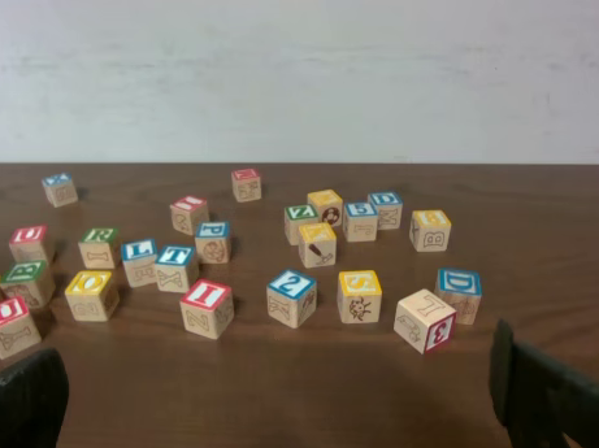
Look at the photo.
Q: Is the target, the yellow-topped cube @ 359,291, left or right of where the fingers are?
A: right
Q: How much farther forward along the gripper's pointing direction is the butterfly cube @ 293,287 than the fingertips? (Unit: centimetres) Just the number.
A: 21.0
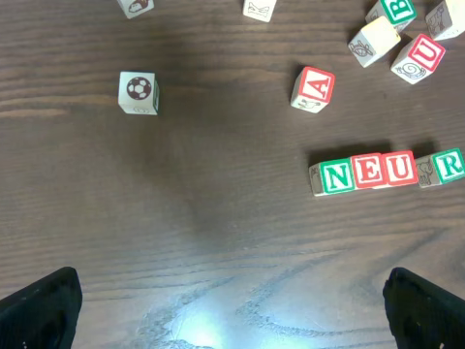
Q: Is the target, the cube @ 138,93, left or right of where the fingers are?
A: left
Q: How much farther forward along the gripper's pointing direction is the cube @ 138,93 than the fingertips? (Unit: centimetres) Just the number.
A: 20.6
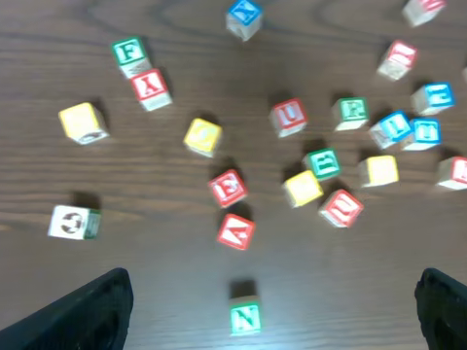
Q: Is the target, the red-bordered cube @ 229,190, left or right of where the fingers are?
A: left
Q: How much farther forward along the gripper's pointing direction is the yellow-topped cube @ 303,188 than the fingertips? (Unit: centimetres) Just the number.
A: 22.5
